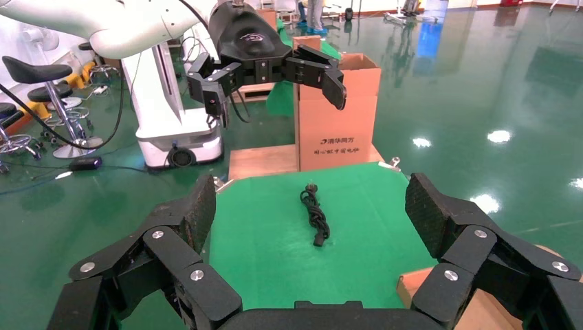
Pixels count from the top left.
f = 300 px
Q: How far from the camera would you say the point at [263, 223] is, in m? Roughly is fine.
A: It's about 0.78 meters away.
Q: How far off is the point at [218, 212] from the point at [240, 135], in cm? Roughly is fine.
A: Looks like 157 centimeters.
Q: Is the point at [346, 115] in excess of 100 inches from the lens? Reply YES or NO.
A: NO
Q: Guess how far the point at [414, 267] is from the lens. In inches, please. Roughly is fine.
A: 26 inches.
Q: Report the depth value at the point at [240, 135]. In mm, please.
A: About 2320 millimeters from the camera.
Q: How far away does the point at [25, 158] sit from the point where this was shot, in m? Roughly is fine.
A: Approximately 2.29 meters.
